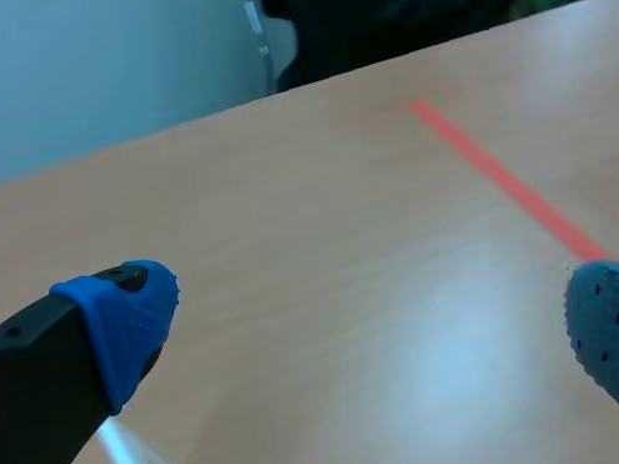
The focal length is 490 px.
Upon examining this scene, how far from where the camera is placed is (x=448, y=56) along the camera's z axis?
531mm

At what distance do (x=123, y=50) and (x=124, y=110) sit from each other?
4.22 inches

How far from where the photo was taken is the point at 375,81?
51.3cm

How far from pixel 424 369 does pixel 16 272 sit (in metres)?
0.31

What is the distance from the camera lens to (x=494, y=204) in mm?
376

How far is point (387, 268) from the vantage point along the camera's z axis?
346 mm

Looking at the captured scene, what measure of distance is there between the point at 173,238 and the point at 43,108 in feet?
1.98

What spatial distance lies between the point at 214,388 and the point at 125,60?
30.10 inches

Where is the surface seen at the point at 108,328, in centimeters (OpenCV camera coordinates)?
(-3.6, 1.7, 8.9)

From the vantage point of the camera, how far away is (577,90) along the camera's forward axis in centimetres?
46.4

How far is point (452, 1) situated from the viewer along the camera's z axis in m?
0.67

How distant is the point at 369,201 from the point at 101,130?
70.4 cm

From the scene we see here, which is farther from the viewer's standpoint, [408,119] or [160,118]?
[160,118]

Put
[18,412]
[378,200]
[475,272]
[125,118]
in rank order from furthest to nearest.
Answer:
1. [125,118]
2. [378,200]
3. [475,272]
4. [18,412]

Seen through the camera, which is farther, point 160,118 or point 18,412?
point 160,118

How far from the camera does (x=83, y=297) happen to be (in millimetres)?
85

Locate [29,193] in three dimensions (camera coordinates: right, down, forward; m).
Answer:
(-0.251, -0.034, 0.452)

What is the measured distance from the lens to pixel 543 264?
1.089 ft

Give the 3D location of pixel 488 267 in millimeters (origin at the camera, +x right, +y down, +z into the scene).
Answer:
(125, 25, 336)

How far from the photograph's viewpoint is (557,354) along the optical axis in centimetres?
28.5

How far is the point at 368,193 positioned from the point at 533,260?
0.14 meters

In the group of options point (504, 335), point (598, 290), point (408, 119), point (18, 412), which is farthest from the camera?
point (408, 119)

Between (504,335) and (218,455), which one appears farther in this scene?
(504,335)
